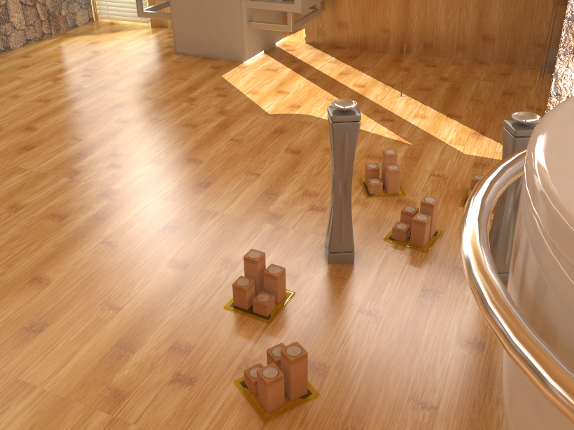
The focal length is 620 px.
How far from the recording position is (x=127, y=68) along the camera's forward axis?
341 centimetres

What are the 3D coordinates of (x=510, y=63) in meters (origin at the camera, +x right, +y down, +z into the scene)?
(1.12, -0.76, 3.11)

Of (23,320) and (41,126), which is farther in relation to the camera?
(41,126)

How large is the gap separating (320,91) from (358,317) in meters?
1.69

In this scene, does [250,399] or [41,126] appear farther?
[41,126]

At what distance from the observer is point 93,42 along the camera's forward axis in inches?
153

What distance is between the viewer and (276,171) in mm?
2314

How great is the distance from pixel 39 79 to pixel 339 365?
2558mm

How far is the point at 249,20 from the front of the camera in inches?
133

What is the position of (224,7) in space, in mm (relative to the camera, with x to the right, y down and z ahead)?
(-343, -1138, 3362)

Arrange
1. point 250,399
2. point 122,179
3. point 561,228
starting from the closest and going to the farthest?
point 561,228 → point 250,399 → point 122,179

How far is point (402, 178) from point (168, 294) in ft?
3.26

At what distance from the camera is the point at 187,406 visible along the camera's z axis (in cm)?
136

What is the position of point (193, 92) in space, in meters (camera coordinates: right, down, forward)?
(-0.46, -0.61, 3.07)

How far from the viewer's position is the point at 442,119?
2726 millimetres

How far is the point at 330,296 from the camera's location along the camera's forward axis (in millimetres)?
1677

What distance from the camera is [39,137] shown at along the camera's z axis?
2.62 m

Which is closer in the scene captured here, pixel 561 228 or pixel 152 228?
pixel 561 228

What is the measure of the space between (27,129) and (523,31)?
2.39 m

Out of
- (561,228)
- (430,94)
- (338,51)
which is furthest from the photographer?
(338,51)

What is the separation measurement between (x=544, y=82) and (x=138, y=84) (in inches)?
77.2

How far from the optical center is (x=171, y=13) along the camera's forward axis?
352 cm

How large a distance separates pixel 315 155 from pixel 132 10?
8.02 ft
